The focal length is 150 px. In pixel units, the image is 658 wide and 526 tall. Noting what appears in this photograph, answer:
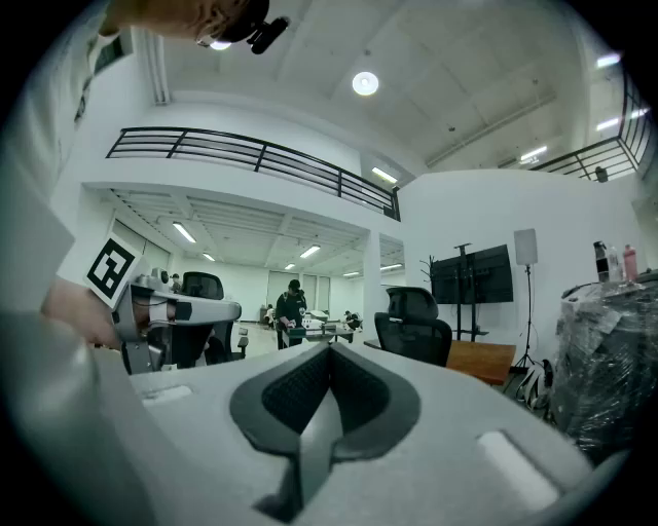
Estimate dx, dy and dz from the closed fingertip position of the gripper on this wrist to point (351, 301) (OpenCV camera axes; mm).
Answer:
(901, 1684, 6581)

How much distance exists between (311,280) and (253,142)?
530.1 cm

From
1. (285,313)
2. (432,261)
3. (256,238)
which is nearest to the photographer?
(432,261)

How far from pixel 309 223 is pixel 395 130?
13.886ft

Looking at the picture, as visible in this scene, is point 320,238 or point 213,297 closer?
point 213,297

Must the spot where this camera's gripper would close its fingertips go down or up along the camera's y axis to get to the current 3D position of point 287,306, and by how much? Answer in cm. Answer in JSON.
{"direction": "down", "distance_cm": 70.0}

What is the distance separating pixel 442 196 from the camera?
7.561 feet

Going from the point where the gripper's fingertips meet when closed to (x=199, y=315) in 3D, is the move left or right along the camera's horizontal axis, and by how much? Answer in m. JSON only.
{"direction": "left", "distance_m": 0.142}

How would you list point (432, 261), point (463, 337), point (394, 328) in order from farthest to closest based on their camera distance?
point (432, 261)
point (463, 337)
point (394, 328)

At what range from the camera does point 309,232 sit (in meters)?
3.444

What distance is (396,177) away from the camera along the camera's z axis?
17.107 ft

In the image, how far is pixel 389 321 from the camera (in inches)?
31.75

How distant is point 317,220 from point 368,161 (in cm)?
395.6

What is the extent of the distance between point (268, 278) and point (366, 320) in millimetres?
4707

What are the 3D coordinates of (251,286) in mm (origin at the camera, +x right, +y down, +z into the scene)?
(-3199, 970, 5840)

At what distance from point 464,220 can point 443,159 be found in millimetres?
4391

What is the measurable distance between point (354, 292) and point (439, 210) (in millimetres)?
5041

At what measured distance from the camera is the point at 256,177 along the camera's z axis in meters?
1.926

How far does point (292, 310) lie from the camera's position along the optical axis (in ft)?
8.276

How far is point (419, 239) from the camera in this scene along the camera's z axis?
2.694 metres

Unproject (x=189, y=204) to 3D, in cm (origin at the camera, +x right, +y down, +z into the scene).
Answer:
(-250.5, -101.7, 210.8)

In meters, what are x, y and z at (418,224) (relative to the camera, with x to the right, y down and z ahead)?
(1.715, -0.734, 2.750)

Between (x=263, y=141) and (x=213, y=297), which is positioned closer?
(x=213, y=297)

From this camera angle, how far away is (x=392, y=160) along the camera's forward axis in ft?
12.234

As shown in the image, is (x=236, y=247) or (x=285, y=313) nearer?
(x=285, y=313)

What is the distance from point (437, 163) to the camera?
4.519 meters

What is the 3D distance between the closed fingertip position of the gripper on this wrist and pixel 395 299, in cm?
73.9
